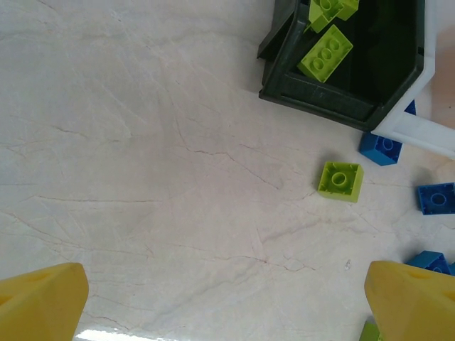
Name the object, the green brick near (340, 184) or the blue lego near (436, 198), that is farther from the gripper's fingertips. blue lego
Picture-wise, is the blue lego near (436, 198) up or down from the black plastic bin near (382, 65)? down
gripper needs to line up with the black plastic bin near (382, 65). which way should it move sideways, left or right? right
